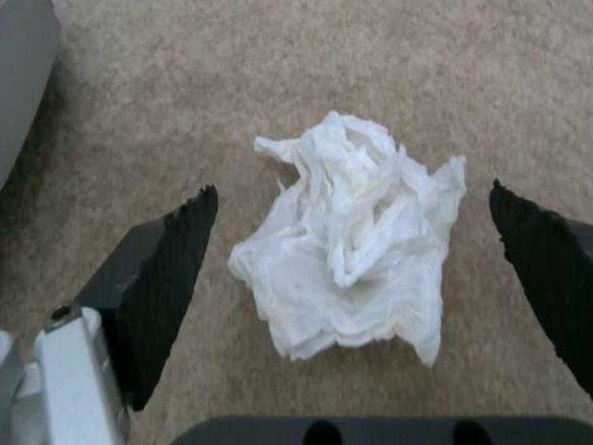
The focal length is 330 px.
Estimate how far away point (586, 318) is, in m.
0.080
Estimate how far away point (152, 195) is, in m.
0.193
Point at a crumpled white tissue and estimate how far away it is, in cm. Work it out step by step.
Position in the image: (350, 241)
Edges: (326, 348), (365, 120)
Size in pixels = sqrt((365 - 326)^2 + (348 - 120)^2) = 231 px
Physical size ≈ 9.1 cm
Distance = focal length * physical size / size in pixels = 330 * 9.1 / 231 = 13.0 cm
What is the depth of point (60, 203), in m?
0.201
